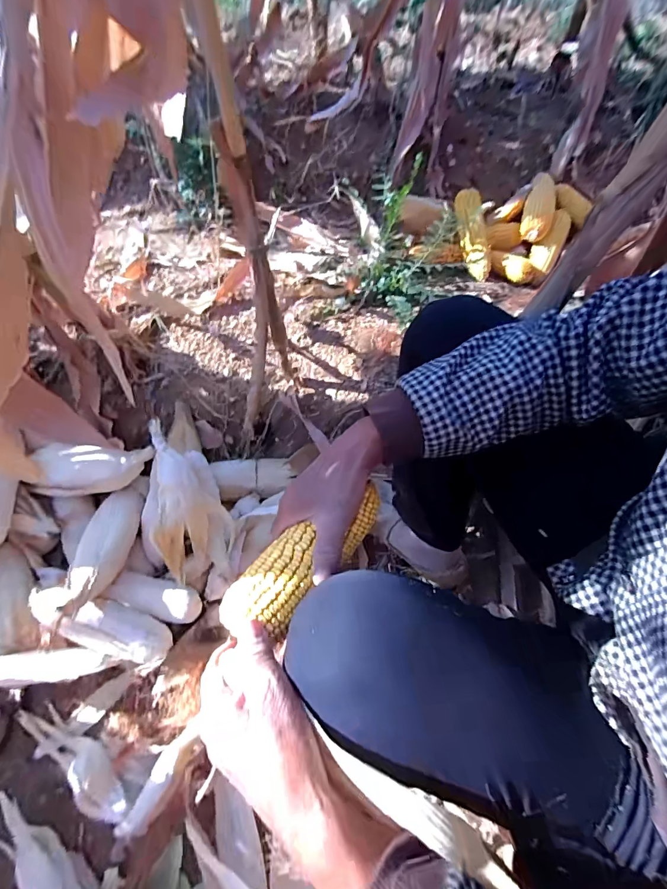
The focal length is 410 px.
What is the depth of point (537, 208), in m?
0.911
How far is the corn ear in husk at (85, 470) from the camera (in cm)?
70.4
